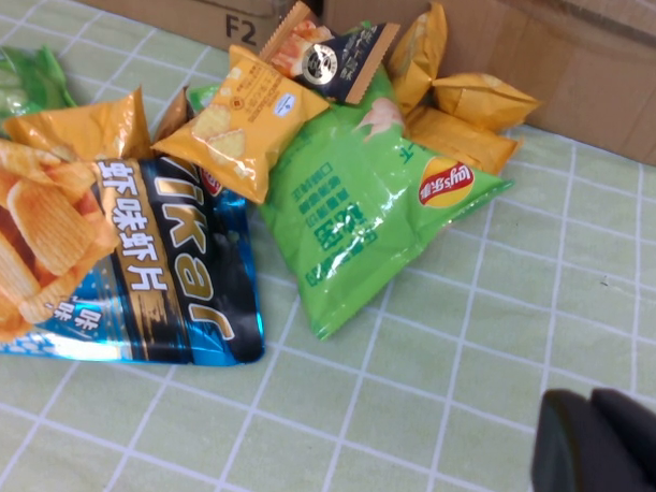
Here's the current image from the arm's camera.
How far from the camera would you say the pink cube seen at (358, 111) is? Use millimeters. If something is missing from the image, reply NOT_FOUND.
NOT_FOUND

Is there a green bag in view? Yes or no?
yes

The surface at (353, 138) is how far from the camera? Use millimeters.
370 mm

